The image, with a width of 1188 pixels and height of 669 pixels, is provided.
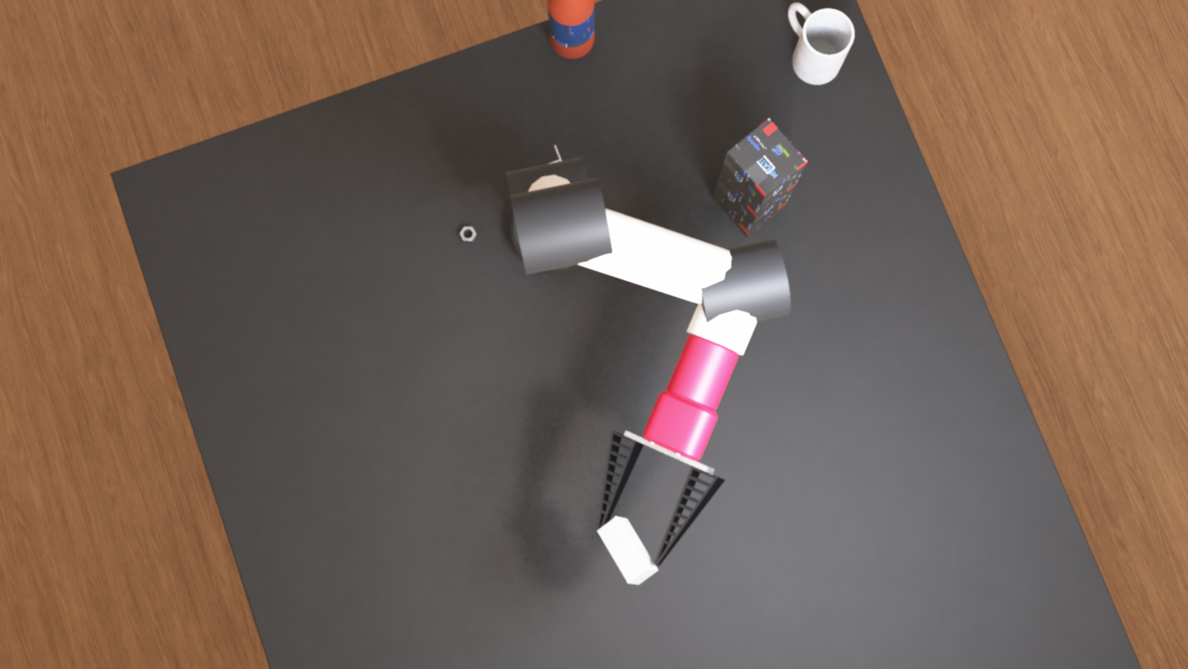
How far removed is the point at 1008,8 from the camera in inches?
114.61

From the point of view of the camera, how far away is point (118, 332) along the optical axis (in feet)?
9.17

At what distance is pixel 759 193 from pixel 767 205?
0.216ft

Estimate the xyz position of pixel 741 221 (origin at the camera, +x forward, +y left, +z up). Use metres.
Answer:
(1.822, -0.192, 0.148)

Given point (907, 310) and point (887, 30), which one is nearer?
point (907, 310)

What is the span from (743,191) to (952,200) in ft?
4.11

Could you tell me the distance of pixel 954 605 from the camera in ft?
5.83

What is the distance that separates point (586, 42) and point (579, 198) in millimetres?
480

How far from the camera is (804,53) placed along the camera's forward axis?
1.82 m

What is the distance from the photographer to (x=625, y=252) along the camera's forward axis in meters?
1.48

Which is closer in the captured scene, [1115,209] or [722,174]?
[722,174]

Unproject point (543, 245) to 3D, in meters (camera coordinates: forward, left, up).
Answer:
(1.450, 0.052, 0.092)

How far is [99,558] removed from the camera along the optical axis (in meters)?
2.72

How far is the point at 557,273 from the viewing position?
6.044 ft

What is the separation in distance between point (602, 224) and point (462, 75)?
540 millimetres

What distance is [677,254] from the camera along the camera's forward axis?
149.8 centimetres

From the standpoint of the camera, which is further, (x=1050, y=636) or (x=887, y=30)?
(x=887, y=30)

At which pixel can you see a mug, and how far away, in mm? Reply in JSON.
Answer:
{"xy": [824, 39], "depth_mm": 1897}
